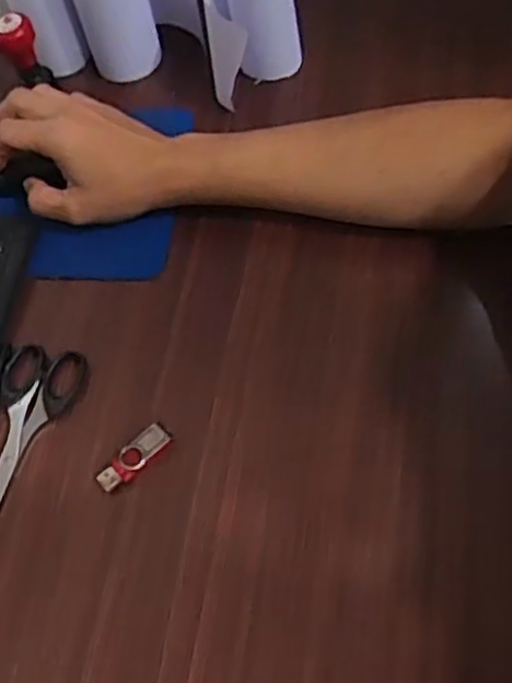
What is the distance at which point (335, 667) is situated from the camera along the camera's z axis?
0.389m

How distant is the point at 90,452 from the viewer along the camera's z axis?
1.571 ft

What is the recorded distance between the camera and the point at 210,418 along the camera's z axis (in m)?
0.472

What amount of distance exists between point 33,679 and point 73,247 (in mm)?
312

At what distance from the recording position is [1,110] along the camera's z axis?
57.2 centimetres

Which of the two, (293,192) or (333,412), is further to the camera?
(293,192)

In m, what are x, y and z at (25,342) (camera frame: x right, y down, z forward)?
(-0.168, 0.000, 0.531)

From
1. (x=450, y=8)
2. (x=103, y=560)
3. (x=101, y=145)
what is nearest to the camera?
(x=103, y=560)

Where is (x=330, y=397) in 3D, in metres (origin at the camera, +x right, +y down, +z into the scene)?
(0.047, 0.036, 0.464)

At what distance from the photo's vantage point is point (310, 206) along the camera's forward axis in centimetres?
54.5

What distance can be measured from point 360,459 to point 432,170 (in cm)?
20.4

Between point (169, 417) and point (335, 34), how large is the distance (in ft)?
1.462

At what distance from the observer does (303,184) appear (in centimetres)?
53.5

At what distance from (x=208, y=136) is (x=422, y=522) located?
12.65 inches

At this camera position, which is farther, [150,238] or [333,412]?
[150,238]

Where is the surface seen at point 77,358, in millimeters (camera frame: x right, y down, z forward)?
(-126, 12, 515)

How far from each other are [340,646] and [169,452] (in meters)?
0.159

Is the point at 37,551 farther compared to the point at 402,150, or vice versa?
the point at 402,150

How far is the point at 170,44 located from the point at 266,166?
9.88 inches

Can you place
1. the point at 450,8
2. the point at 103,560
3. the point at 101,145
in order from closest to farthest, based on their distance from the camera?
the point at 103,560
the point at 101,145
the point at 450,8

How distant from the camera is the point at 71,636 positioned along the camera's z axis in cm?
41.8

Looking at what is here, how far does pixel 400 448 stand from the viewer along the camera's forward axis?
446 mm

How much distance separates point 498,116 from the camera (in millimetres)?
484
